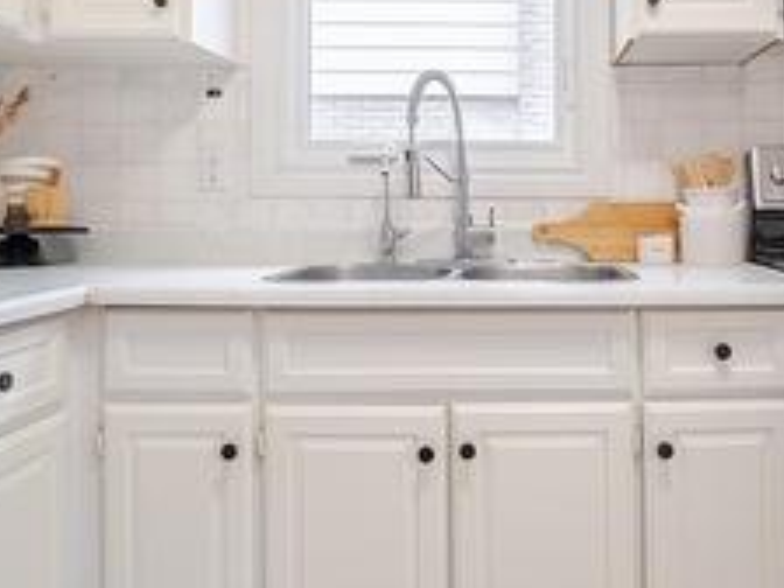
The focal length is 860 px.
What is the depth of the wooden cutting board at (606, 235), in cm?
224.4
